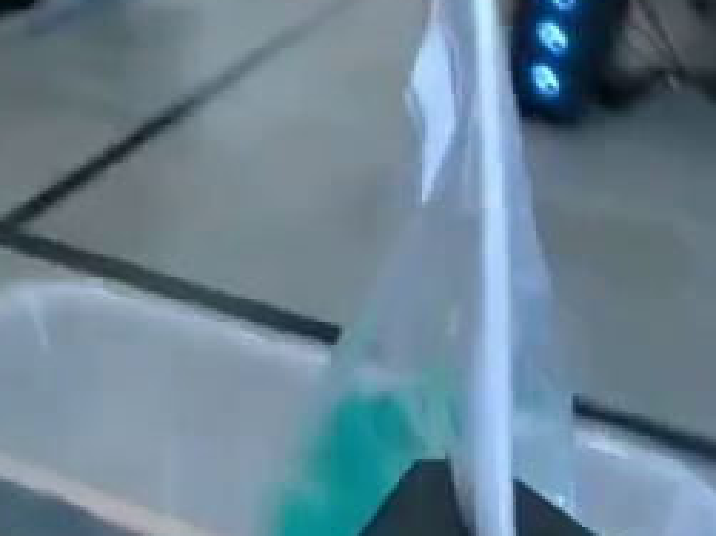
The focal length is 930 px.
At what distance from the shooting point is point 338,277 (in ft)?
6.42

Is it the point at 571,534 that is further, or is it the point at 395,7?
the point at 395,7

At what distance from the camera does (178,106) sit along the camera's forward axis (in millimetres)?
2640

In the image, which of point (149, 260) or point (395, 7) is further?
point (395, 7)

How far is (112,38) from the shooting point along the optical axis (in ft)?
10.01

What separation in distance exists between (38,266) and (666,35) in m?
2.21

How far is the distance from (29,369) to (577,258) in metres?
1.89

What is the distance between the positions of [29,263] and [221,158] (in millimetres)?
606

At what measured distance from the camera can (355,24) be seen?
3.22 meters

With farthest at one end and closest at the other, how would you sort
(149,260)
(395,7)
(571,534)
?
(395,7), (149,260), (571,534)

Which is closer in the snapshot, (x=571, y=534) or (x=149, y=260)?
(x=571, y=534)

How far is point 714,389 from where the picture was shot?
173.2 centimetres

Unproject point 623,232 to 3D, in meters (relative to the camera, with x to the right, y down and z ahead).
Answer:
(0.627, -0.082, 2.188)

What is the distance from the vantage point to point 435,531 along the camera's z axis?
8.0 centimetres

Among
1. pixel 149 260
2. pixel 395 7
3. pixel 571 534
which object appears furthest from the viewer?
pixel 395 7

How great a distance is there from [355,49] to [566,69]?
736 mm

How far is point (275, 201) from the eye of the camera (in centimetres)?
221.9

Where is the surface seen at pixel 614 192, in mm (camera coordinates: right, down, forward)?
(652, -189, 2362)

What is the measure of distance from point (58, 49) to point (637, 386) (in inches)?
82.50

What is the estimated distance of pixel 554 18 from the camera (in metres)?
2.54

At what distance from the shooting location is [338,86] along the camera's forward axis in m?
2.79

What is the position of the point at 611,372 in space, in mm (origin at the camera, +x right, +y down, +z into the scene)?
(488, 201, 1759)

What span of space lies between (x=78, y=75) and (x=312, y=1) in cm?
98.1
